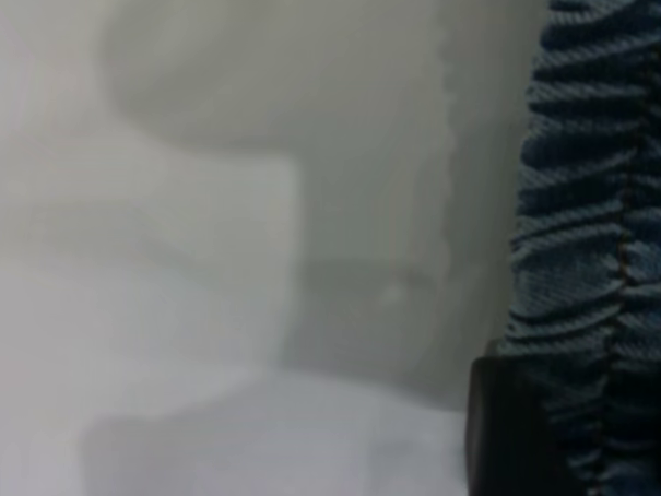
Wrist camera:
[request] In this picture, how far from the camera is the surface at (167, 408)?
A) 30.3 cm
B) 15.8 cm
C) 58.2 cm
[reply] B) 15.8 cm
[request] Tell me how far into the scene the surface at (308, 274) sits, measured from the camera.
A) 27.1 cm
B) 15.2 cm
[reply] B) 15.2 cm
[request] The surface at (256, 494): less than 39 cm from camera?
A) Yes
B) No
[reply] A) Yes
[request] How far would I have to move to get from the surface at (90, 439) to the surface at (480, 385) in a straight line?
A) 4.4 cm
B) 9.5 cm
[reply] B) 9.5 cm
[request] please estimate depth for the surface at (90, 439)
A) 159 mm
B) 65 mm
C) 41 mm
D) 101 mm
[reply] A) 159 mm
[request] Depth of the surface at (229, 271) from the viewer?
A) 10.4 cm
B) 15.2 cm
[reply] B) 15.2 cm
